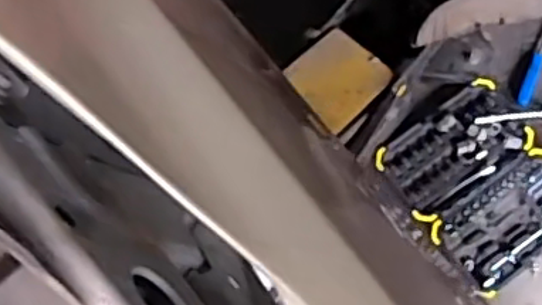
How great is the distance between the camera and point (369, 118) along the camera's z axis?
1289mm

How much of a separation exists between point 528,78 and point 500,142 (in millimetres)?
143

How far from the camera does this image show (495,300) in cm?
133.5

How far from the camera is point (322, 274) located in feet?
1.117

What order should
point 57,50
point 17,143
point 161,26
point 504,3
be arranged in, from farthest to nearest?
point 504,3 → point 17,143 → point 161,26 → point 57,50

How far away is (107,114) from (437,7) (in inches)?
40.49

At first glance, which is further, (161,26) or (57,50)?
(161,26)

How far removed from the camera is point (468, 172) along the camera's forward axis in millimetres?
1382

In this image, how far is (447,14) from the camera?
1.271 m

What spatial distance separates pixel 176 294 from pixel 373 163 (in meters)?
0.950

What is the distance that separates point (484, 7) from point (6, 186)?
100.5 cm

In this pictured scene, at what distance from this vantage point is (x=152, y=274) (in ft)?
1.569

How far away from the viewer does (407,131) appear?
1.400 metres

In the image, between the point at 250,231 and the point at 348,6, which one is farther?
the point at 348,6

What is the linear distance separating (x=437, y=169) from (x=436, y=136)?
5.8 centimetres

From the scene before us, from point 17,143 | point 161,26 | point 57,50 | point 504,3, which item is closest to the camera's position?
point 57,50

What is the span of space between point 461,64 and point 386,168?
22.2cm

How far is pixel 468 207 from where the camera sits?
4.507 ft

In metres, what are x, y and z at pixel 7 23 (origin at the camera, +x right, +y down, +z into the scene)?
(-0.095, -0.047, 0.304)

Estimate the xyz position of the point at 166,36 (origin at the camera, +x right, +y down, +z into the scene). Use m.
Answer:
(-0.045, -0.051, 0.357)

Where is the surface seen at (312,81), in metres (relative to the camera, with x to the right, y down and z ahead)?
(0.067, -0.113, 1.279)

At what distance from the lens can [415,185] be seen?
1.386 metres

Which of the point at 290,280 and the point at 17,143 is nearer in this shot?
the point at 290,280
